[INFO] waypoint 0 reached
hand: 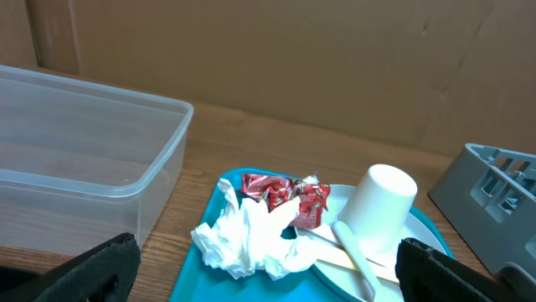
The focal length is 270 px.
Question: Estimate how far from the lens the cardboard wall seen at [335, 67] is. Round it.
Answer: 55 centimetres.

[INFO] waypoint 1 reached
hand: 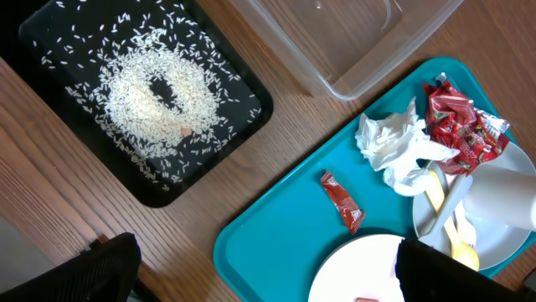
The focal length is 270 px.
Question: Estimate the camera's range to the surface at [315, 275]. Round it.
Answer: 37 centimetres.

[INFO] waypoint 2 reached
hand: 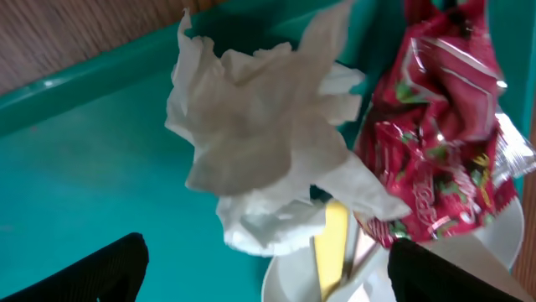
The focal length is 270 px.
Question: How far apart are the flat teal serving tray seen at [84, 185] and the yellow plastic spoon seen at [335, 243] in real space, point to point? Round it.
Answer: 15 centimetres.

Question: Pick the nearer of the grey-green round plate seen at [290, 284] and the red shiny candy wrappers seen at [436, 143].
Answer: The red shiny candy wrappers.

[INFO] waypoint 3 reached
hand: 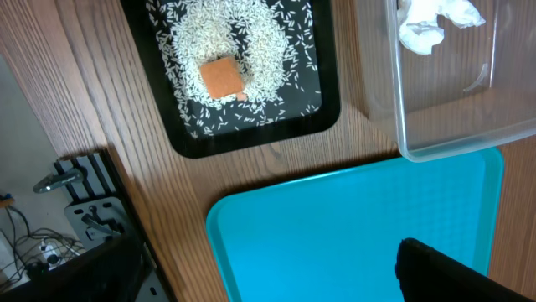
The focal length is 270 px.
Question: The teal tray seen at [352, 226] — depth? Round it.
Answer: 40 centimetres.

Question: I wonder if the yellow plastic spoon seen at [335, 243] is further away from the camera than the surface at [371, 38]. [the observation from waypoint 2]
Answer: Yes.

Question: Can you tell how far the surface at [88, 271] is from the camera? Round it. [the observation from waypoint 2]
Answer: 7 centimetres.

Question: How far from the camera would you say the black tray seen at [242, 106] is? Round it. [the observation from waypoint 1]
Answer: 33 centimetres.

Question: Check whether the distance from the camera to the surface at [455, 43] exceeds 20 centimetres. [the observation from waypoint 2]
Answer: No.

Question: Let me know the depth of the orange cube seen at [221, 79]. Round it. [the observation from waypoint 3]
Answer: 28 centimetres.

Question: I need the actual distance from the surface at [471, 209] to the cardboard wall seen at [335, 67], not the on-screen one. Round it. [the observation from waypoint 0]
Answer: 34 centimetres.

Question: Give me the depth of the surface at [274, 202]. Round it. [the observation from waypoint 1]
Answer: 35 centimetres.

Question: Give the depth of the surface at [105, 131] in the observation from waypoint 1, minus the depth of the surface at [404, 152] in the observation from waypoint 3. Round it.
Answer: 7 centimetres.

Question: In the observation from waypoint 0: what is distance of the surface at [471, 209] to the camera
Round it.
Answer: 38 centimetres.

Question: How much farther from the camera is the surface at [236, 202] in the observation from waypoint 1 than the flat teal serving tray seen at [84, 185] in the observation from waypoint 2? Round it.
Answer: 20 centimetres.

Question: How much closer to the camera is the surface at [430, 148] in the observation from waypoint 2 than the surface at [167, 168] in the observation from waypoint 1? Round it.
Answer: 21 centimetres.

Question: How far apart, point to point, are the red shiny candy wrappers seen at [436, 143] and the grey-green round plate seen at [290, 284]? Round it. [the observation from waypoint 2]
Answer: 14 centimetres.

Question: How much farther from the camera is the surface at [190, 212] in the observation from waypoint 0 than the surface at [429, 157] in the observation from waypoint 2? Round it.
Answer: 20 centimetres.

